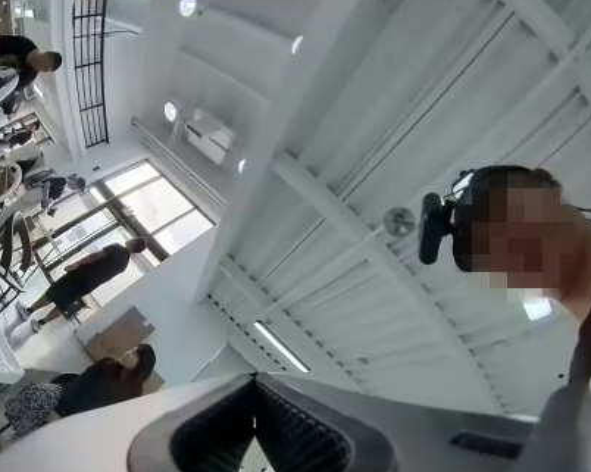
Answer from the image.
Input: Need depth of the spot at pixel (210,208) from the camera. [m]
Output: 5.882
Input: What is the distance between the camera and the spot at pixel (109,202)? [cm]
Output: 464.4
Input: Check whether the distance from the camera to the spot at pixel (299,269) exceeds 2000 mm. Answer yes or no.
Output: Yes
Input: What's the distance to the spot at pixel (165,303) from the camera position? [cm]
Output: 391.3
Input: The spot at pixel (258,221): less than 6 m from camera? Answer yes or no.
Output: Yes
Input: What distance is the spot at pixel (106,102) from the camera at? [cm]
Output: 430.4
